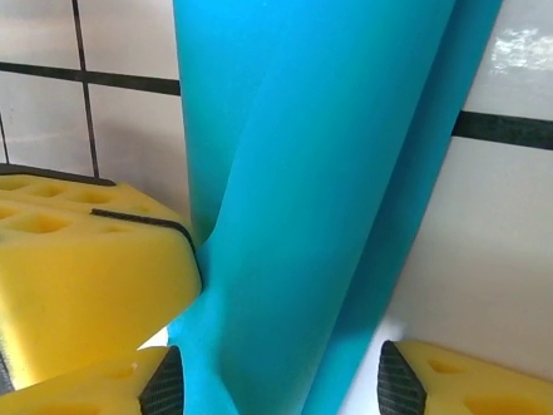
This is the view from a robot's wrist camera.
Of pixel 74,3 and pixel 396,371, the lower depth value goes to pixel 396,371.
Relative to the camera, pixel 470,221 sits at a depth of 7.8 centimetres.
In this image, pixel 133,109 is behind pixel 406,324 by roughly 5.0 centimetres.
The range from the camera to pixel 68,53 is 16.4 centimetres.
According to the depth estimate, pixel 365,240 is 8.3 centimetres from the camera.
